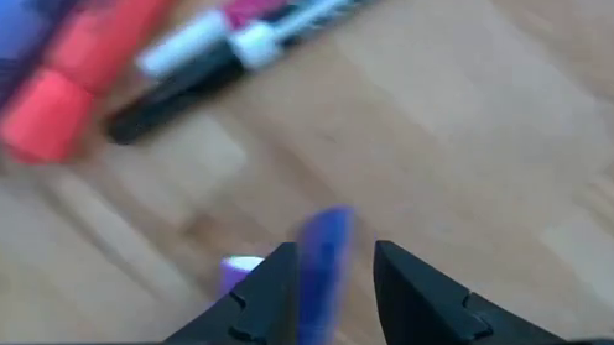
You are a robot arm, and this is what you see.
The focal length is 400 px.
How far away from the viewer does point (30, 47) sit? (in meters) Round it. Approx. 0.12 meters.
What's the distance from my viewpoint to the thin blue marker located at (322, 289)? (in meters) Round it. Approx. 0.13 meters.
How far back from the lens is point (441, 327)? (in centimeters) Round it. Approx. 6 centimeters.
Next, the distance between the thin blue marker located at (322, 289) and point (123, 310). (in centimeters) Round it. Approx. 7 centimeters.
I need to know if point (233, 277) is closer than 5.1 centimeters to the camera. No.
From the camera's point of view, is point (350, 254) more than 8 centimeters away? Yes.
